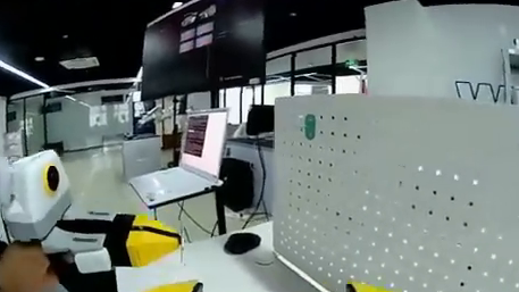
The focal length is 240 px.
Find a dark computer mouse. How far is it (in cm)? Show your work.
Pixel: (240, 242)
Edge pixels: (225, 243), (259, 243)
Span in the image = 259 - 225 = 34 px
Physical span ≈ 8.9 cm
Depth = focal length × physical span / span in the image = 240 × 8.9 / 34 = 62.8 cm
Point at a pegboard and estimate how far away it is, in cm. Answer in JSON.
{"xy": [469, 242], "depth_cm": 20.1}
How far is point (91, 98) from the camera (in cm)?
427.7
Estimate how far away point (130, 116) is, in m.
4.762
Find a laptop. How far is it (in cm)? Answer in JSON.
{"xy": [194, 176], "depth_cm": 85.7}
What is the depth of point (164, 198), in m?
0.664
